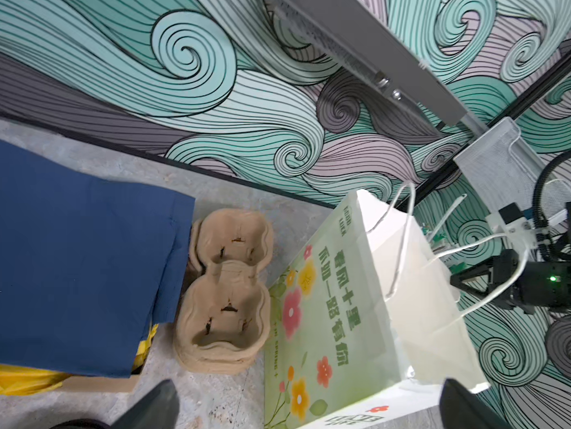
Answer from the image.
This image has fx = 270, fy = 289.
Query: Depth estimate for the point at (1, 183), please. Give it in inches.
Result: Estimated at 13.0 inches.
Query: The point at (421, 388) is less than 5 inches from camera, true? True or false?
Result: false
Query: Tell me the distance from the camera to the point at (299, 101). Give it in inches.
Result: Close to 23.6 inches.
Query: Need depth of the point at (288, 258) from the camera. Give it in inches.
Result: Its depth is about 23.2 inches.
